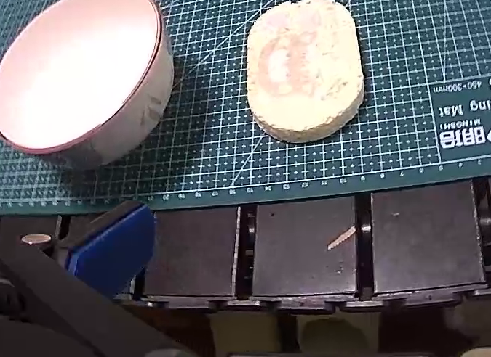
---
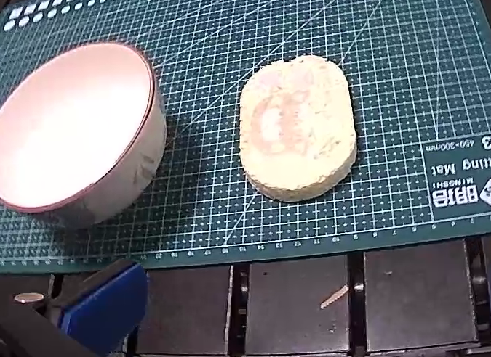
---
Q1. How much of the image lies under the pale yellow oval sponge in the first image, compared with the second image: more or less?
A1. more

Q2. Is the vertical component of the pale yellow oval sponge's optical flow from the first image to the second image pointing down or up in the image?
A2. down

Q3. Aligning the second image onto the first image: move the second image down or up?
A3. up

